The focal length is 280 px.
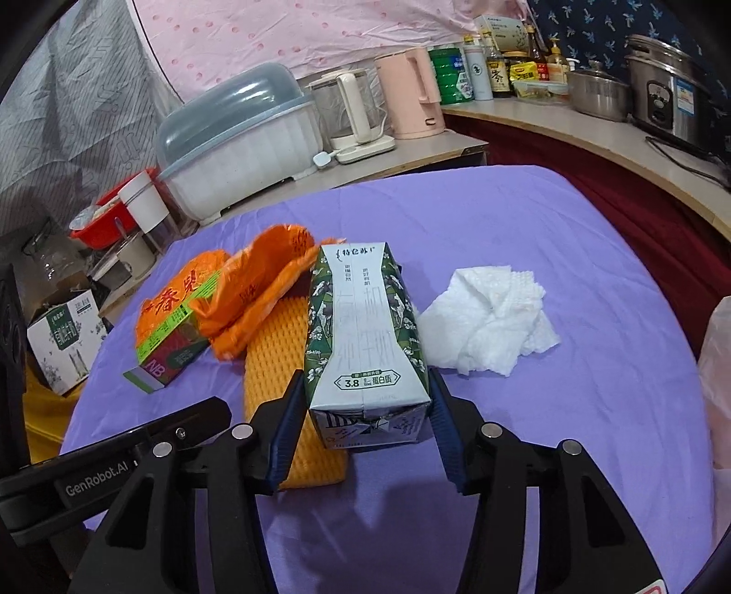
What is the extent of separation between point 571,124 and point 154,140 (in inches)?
41.02

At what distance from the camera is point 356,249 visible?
17.1 cm

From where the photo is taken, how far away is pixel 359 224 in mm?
293

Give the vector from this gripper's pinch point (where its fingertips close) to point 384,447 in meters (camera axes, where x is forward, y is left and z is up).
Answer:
(0.004, -0.008, -0.036)

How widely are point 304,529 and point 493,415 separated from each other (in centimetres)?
11.3

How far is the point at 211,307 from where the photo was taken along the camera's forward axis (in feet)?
0.572

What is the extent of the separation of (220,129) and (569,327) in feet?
2.266

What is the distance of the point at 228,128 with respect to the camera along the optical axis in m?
0.476

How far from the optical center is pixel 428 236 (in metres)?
0.249

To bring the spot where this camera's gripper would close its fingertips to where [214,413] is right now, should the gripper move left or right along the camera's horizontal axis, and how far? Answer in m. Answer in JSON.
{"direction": "left", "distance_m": 0.081}

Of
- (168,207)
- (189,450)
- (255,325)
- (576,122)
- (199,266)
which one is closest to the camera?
(189,450)

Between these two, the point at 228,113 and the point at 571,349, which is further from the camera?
the point at 228,113

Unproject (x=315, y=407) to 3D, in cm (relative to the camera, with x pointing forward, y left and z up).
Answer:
(9.7, 1.9, -3.6)

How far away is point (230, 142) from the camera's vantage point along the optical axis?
0.468m

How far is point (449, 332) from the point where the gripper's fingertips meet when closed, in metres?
0.062

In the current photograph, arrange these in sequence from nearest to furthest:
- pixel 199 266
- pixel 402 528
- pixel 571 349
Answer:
1. pixel 402 528
2. pixel 571 349
3. pixel 199 266

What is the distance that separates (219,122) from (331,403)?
2.172 ft

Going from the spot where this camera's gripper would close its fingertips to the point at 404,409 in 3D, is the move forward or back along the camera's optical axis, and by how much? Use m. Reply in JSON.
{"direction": "back", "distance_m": 0.030}

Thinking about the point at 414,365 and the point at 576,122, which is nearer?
the point at 414,365

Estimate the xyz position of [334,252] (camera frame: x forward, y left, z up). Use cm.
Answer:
(17.0, 2.0, 3.3)

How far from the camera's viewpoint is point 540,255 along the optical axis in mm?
198

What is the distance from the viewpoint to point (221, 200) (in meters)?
0.562

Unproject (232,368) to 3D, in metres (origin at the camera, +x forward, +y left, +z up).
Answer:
(0.198, 0.104, -0.047)

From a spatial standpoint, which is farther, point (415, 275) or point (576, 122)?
point (576, 122)

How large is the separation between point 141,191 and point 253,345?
0.531m

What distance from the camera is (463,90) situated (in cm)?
60.8
